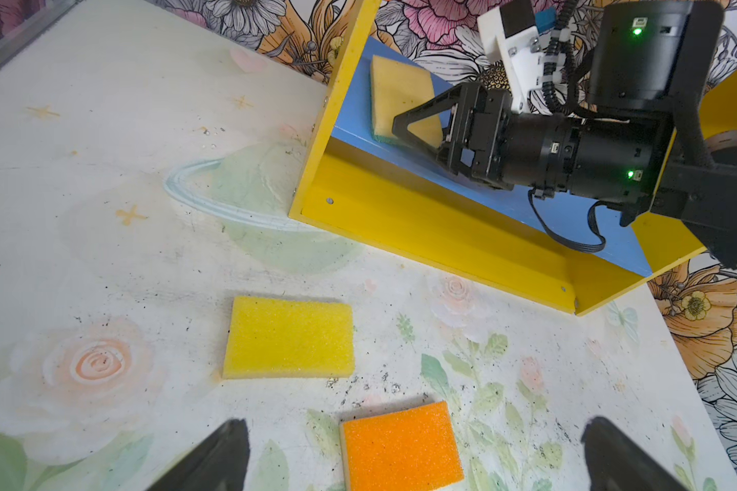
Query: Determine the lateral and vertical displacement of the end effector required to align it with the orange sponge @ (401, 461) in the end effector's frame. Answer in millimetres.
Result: Aligning the claw with the orange sponge @ (401, 461) in the gripper's own frame takes 13 mm to the left and 224 mm down.
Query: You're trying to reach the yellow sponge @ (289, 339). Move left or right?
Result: For the yellow sponge @ (289, 339), it's left.
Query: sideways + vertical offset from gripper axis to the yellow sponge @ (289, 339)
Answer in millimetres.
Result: Move the gripper 119 mm to the left and 135 mm down.
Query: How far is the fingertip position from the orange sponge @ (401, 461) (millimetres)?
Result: The gap is 264 mm.
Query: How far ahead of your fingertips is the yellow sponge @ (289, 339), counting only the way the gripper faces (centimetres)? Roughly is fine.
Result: Around 19 cm to go.
